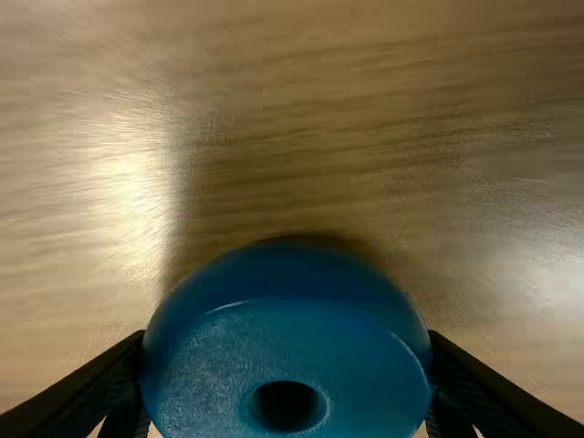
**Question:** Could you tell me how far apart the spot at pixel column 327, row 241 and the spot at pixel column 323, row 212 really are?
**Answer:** 0.8 centimetres

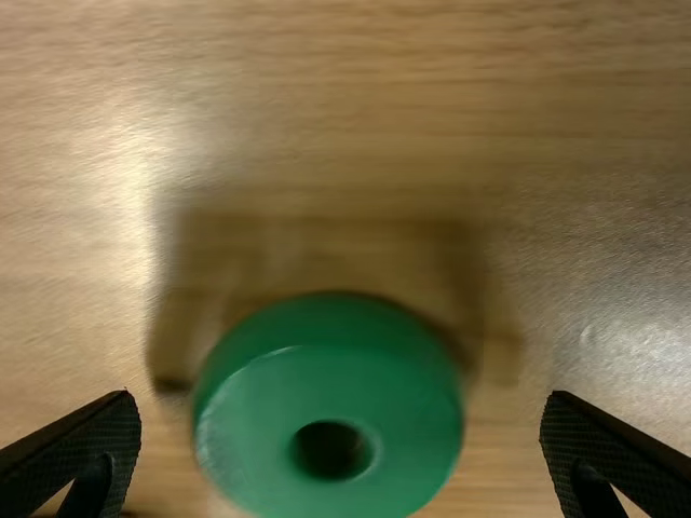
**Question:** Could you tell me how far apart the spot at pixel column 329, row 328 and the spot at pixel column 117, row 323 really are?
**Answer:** 5.2 centimetres

